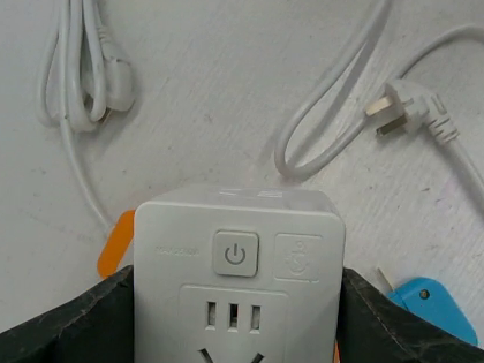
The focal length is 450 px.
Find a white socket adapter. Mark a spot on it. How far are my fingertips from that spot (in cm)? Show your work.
Where the fingertips would meet: at (238, 278), depth ~ 14.9 cm
White socket adapter: at (239, 266), depth ~ 12.4 cm
Forward = object depth - fingertip depth = 12.4 - 14.9 = -2.5 cm
Right of the fingertips ~ 0.1 cm
Down from the fingertips ~ -0.6 cm
Distance = sqrt(forward**2 + right**2 + down**2) = sqrt((-2.5)**2 + 0.1**2 + (-0.6)**2) = 2.6 cm
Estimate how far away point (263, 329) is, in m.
0.127
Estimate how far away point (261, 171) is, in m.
0.304
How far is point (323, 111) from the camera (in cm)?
30.0
